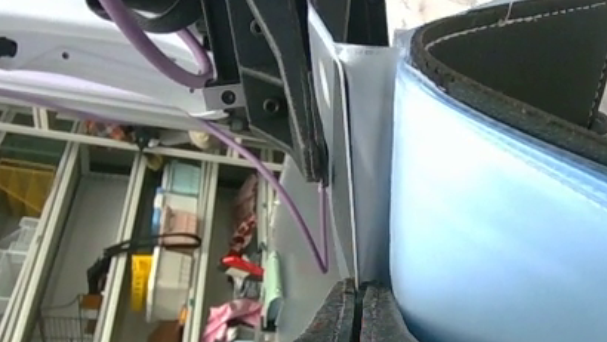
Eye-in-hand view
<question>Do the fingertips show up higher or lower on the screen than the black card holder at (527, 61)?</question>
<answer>lower</answer>
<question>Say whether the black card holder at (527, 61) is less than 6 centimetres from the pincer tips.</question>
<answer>nope</answer>
